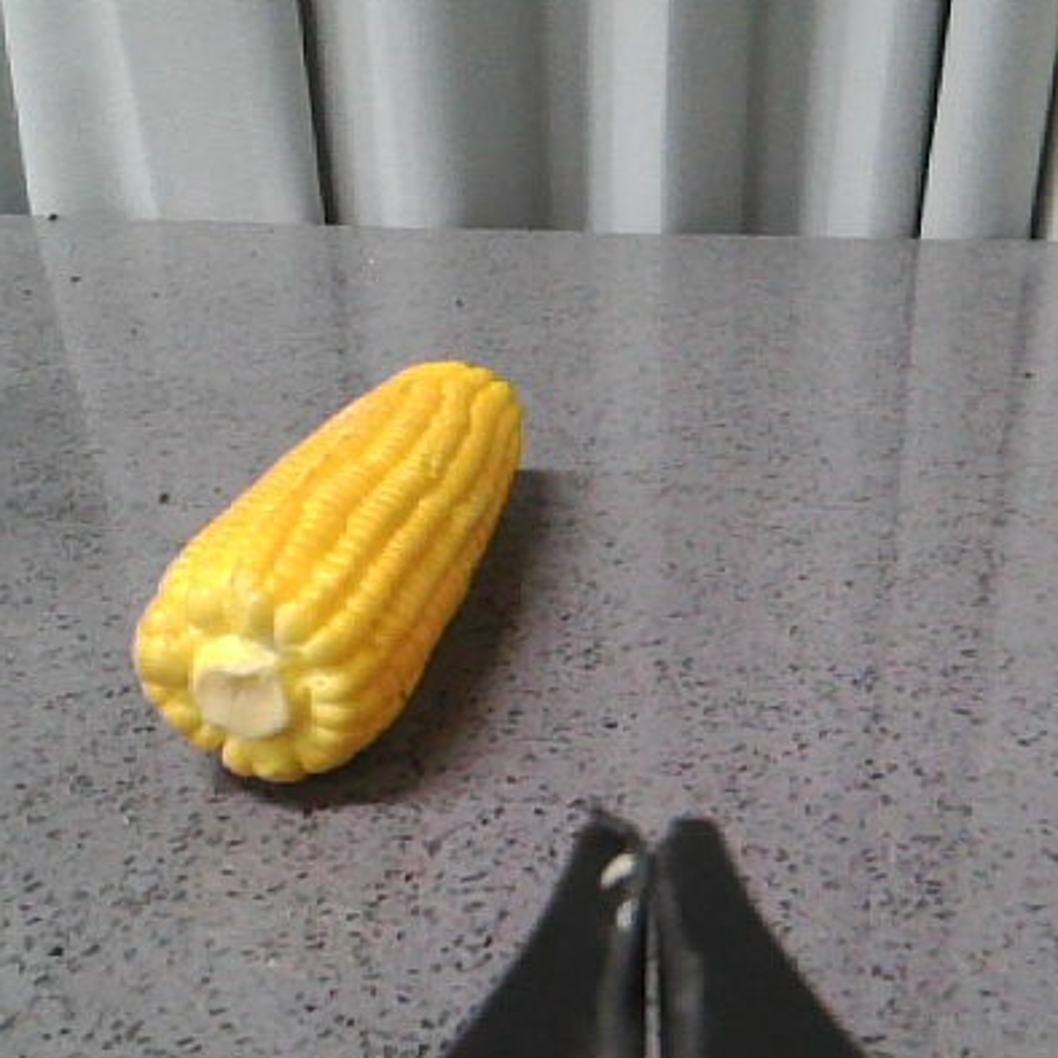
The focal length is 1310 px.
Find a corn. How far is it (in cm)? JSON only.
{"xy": [291, 629], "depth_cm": 23.1}
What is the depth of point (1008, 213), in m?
0.645
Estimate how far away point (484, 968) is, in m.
0.213
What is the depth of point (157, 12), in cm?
61.3
